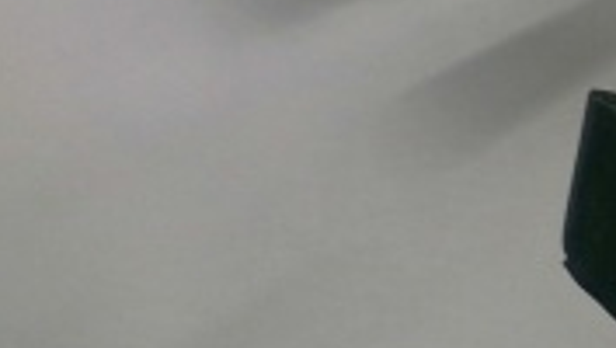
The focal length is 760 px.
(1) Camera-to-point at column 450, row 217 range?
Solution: 21.8 cm
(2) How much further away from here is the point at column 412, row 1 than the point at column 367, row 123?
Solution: 4.8 cm
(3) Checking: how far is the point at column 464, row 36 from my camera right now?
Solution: 27.5 cm
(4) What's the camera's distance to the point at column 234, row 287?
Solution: 19.0 cm
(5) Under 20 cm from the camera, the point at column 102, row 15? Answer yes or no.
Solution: no
